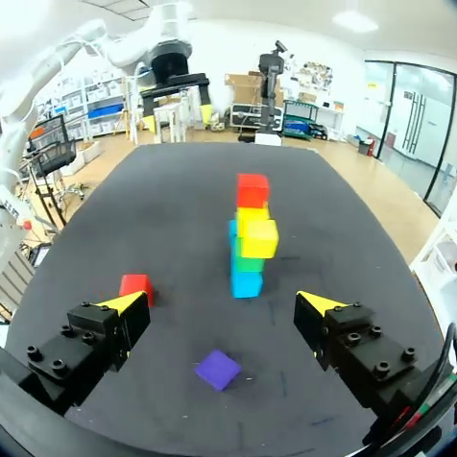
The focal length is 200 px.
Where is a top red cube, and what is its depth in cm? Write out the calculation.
Location: (253, 187)
Opposite edges: (237, 190), (267, 191)
Span in pixels = sqrt((267 - 237)**2 + (191 - 190)**2) = 30 px
Actual span ~ 3.3 cm
Distance = focal length * actual span / span in pixels = 200 * 3.3 / 30 = 22.0 cm
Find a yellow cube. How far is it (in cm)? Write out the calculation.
Location: (259, 242)
Opposite edges: (259, 220), (259, 257)
Span in pixels = 257 - 220 = 37 px
Actual span ~ 3.9 cm
Distance = focal length * actual span / span in pixels = 200 * 3.9 / 37 = 21.1 cm
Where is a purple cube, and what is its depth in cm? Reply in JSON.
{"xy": [217, 370], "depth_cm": 14.5}
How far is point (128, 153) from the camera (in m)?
2.68
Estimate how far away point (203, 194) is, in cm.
41.6
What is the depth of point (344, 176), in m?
2.38
